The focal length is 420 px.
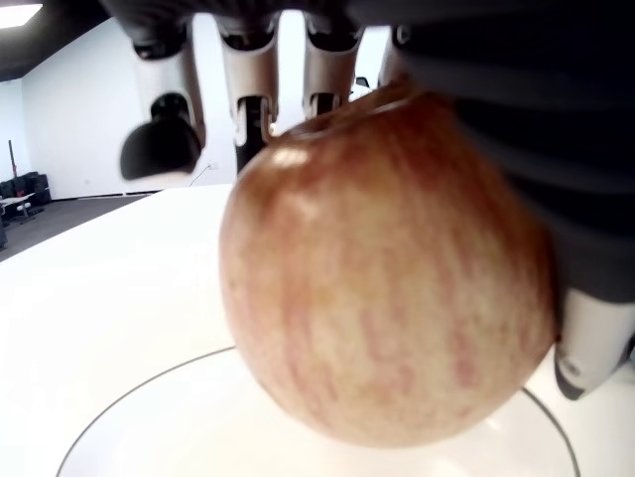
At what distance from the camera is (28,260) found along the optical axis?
534 millimetres

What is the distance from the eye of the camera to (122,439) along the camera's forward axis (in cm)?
14.3

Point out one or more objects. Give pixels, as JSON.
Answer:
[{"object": "round red-and-yellow streaked apple", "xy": [388, 269]}]
